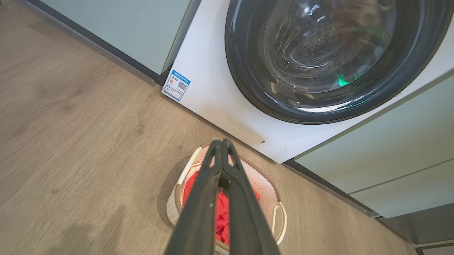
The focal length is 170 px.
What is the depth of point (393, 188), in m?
0.827
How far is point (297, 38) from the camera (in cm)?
44.9
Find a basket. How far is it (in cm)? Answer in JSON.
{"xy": [262, 184], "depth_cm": 54.0}
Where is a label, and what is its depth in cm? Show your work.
Location: (175, 87)
Endpoints: (168, 80), (185, 90)
Size in the image = sqrt((185 - 168)^2 + (90 - 80)^2) = 20 px
Real size ≈ 6.8 cm
Distance = focal length * real size / size in the image = 170 * 6.8 / 20 = 57.8 cm
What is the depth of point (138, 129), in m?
0.555
